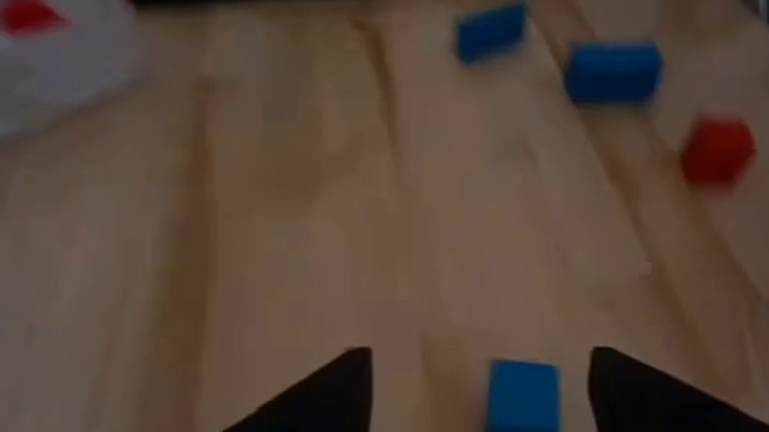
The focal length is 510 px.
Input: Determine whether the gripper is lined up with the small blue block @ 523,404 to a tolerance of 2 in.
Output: No.
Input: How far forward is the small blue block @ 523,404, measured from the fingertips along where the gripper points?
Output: 8.3 cm.
